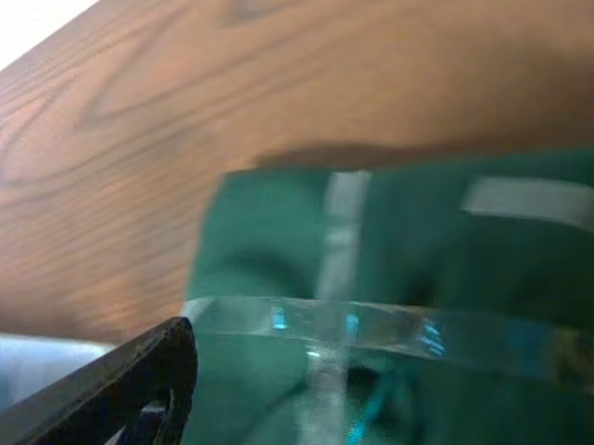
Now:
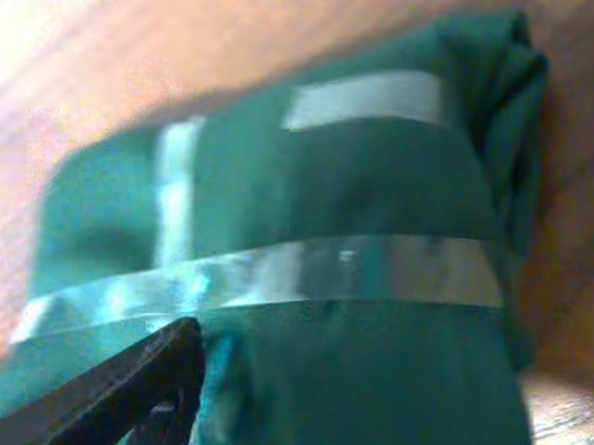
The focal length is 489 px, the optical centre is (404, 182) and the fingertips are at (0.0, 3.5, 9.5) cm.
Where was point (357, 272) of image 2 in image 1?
[520, 351]
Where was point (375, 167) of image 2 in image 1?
[545, 263]
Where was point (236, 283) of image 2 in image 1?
[400, 333]
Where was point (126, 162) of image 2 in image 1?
[295, 197]
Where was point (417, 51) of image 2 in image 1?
[589, 170]
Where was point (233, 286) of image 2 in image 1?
[397, 335]
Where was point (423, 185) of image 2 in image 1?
[586, 287]
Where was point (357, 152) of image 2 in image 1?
[529, 246]
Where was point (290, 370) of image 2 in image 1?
[456, 423]
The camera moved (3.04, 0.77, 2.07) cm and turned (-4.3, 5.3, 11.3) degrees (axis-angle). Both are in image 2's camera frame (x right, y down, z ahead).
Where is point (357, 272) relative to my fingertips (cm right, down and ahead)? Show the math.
In image 1: (520, 351)
Lens distortion: small
Corrected for the turn = (520, 351) rotated by (4.3, -5.3, -11.3) degrees = (497, 288)
Disparity in x = 497 - 357 = 140 px
Pixels from centre = 497 - 404 = 93 px
Depth = (focal length * move right - pixels from centre * move ahead) / disparity = (489 * 3.04 - 93 * 2.07) / 140 = (1486.56 - 192.51) / 140 = 1294.05 / 140 = 9.2 cm
Right of the camera = (x - centre x) * depth / focal length = (357 - 404) * 9.2 / 489 = -0.9 cm
Down from the camera = (y - centre y) * depth / focal length = (272 - 182) * 9.2 / 489 = 1.7 cm
Offset = (right, down, depth) - fingertips = (-0.9, 1.7, 9.2) - (0.0, 3.5, 9.5) = (-0.9, -1.8, -0.3) cm
Between the fingers? maybe
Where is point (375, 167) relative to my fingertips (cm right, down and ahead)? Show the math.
In image 1: (545, 263)
Lens distortion: small
Corrected for the turn = (545, 263) rotated by (4.3, -5.3, -11.3) degrees = (506, 201)
Disparity in x = 506 - 375 = 131 px
Pixels from centre = 506 - 404 = 102 px
Depth = (focal length * move right - pixels from centre * move ahead) / disparity = (489 * 3.04 - 102 * 2.07) / 131 = (1486.56 - 211.14) / 131 = 1275.42 / 131 = 9.7 cm
Right of the camera = (x - centre x) * depth / focal length = (375 - 404) * 9.7 / 489 = -0.6 cm
Down from the camera = (y - centre y) * depth / focal length = (167 - 182) * 9.7 / 489 = -0.3 cm
Offset = (right, down, depth) - fingertips = (-0.6, -0.3, 9.7) - (0.0, 3.5, 9.5) = (-0.6, -3.8, 0.2) cm
Between the fingers? no
